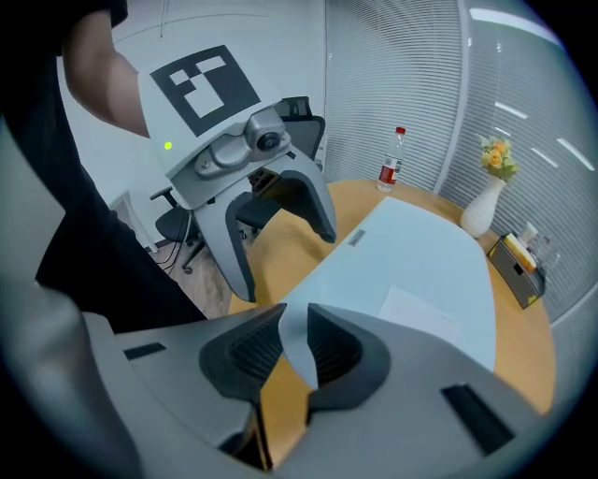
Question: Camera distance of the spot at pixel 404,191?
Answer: 48.4 centimetres

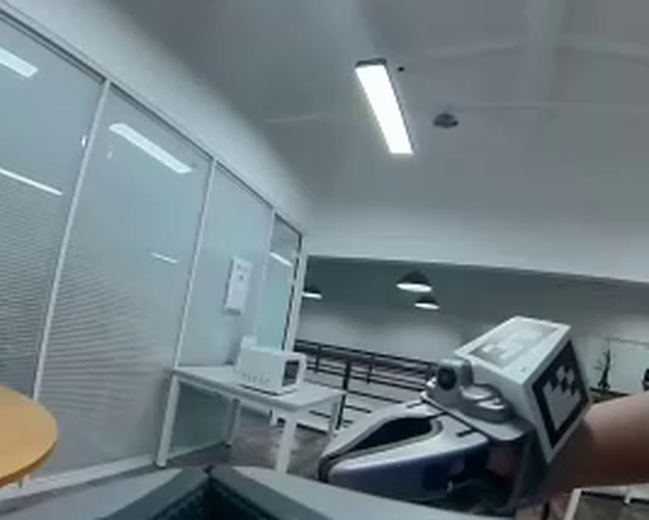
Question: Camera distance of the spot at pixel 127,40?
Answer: 185.3 centimetres

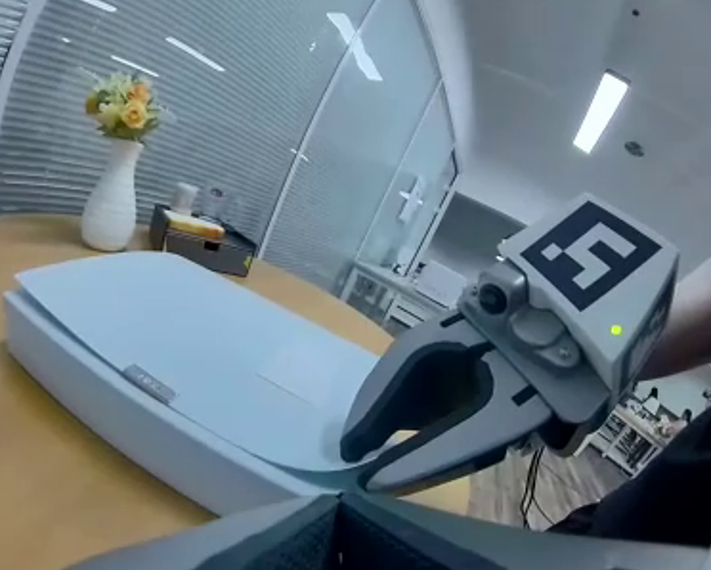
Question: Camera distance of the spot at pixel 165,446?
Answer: 12.1 centimetres

